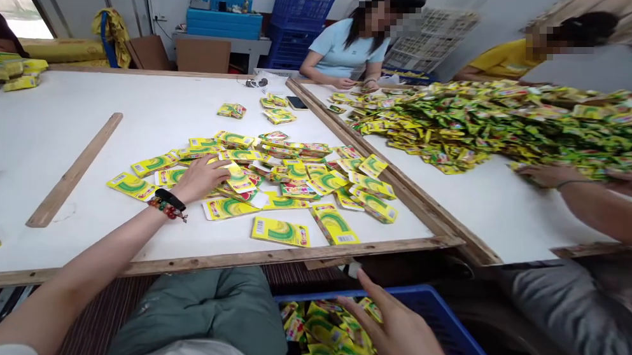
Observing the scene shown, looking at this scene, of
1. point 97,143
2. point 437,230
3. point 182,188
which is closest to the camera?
point 182,188

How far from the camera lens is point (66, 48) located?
0.779m

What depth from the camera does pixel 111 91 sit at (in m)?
0.530

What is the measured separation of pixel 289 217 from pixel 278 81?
3.264ft

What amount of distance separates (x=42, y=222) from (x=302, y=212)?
533mm

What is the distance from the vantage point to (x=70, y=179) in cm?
27.4

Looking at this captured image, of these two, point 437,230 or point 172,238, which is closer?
point 172,238

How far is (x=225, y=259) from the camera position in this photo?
0.334m

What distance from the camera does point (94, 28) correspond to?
0.780m

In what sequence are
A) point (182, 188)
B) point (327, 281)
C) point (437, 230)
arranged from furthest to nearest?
point (327, 281) → point (437, 230) → point (182, 188)

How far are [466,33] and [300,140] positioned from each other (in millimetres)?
3540

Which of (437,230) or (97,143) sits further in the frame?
(437,230)

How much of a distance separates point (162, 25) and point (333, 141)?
285.3cm

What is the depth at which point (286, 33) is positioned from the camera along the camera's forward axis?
1948 millimetres

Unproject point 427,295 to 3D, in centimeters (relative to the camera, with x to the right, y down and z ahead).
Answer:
(27.7, 44.1, 82.6)

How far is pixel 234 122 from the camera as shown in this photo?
2.213 ft

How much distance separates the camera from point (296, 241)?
1.424 ft

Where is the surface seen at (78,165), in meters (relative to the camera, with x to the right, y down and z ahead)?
(-0.541, -0.027, 0.294)

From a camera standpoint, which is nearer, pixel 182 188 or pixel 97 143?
pixel 182 188

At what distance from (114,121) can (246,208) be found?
0.566m

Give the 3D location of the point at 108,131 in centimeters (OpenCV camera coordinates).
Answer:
(-59.5, -17.7, 39.5)

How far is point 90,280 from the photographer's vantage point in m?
0.177

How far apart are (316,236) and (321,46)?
1.286 m
